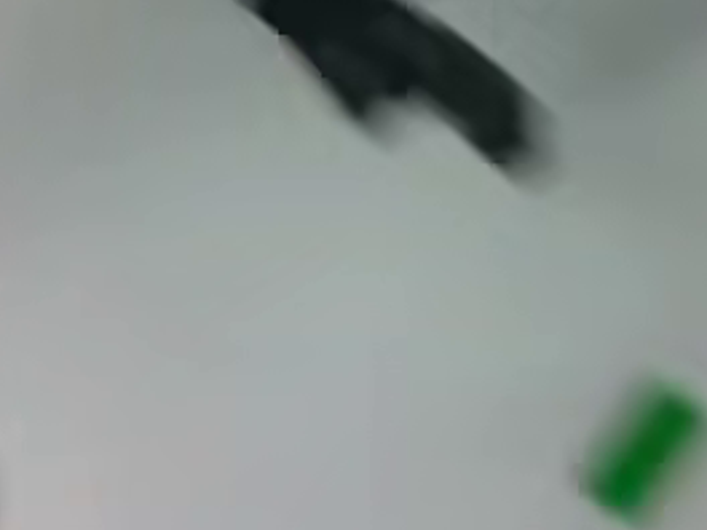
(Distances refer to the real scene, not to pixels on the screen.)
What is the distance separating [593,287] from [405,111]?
0.099m

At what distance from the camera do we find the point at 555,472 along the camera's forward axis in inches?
15.83

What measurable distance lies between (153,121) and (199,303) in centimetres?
8.8

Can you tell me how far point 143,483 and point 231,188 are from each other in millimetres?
106

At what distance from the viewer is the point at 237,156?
1.686 feet

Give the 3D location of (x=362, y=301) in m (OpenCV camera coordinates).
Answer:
(0.003, 0.010, 0.458)

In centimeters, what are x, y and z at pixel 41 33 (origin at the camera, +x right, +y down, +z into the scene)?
(-11.3, -8.4, 58.9)

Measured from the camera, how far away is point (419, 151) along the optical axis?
0.492 m

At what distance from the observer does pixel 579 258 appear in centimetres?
44.5

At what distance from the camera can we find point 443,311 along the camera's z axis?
1.465 feet

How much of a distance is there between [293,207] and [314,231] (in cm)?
1.4

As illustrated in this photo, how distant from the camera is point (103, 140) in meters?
0.538

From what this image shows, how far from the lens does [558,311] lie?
435 millimetres

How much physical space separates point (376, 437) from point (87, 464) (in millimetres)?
81

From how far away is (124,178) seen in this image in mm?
522

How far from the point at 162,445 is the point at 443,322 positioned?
8.2cm

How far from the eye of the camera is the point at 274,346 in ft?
1.498

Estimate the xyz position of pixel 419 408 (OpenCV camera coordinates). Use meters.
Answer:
(0.017, 0.037, 0.427)
